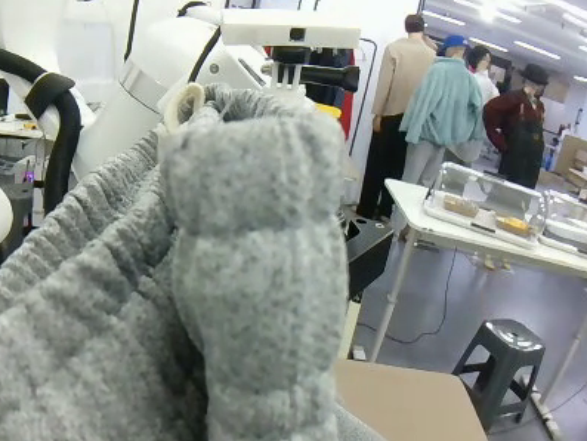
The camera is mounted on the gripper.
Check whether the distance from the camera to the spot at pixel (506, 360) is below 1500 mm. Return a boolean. False
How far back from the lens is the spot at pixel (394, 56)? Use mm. That's 4025 mm.
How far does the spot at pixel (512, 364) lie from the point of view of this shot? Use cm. About 208.9 cm from the camera.
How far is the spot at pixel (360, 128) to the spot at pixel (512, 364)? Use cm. I get 259.7 cm.
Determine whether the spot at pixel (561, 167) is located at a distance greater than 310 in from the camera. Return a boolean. False
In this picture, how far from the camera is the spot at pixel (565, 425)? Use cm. It's roughly 226.1 cm from the lens.
